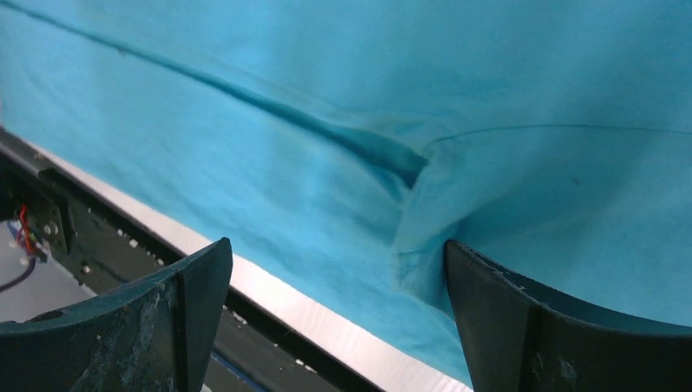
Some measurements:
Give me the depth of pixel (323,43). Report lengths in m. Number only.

0.159

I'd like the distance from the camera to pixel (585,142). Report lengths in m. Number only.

0.124

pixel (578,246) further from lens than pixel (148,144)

No.

